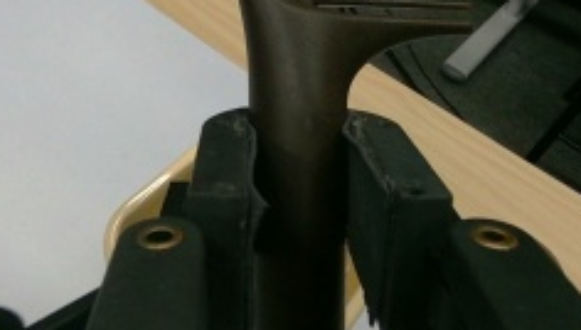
(1) camera distance: the spot at (500, 139) less than the spot at (491, 193)?
A) Yes
B) No
Solution: B
(2) which is nearer, the spot at (57, 208) or the spot at (562, 220)
A) the spot at (57, 208)
B) the spot at (562, 220)
Solution: A
(3) How far off is the spot at (491, 193) from the spot at (500, 139)?
A) 0.53m
B) 0.97m
Solution: B
(4) distance camera the spot at (188, 97)
A) 0.85m
B) 0.36m
C) 0.55m
Solution: B
